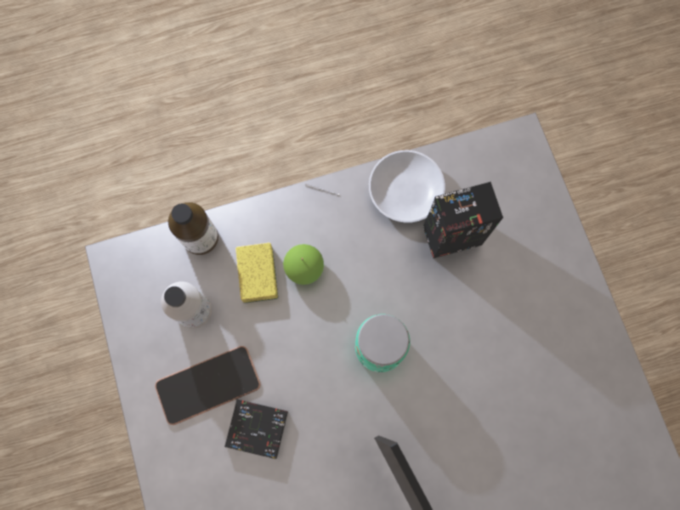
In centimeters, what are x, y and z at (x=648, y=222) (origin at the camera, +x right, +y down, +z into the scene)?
(81.3, -8.6, 178.0)

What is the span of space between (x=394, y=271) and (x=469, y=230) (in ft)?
0.57

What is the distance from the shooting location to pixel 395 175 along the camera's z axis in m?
1.17

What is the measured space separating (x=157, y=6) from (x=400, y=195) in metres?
1.18

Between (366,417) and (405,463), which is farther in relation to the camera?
(366,417)

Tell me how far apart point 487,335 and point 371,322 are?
0.730ft

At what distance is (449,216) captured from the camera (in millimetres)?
991

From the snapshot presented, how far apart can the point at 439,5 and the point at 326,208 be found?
3.448 feet

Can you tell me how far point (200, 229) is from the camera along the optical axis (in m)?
1.05

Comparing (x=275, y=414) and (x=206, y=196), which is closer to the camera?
(x=275, y=414)

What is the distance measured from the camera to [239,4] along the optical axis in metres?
1.95

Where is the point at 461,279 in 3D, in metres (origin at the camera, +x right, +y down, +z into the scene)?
(0.204, 0.041, 1.133)

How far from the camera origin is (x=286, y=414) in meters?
1.07

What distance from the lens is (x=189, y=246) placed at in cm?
109.4

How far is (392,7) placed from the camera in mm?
1940

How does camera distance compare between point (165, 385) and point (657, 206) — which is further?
point (657, 206)

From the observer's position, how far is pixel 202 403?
107.9 centimetres
